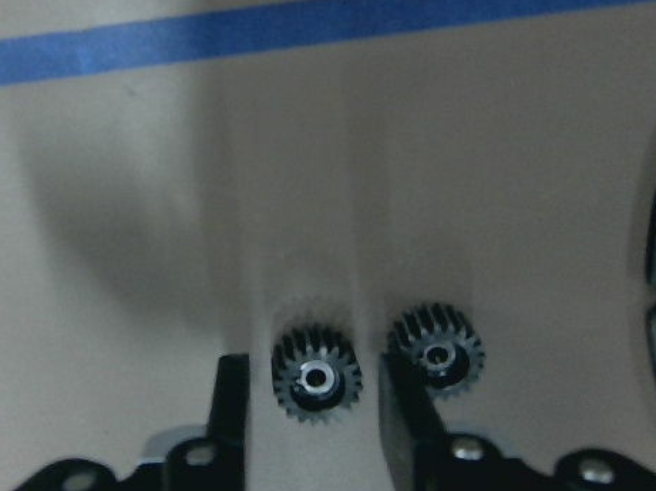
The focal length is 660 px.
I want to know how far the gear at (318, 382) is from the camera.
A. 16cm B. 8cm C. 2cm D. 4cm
A
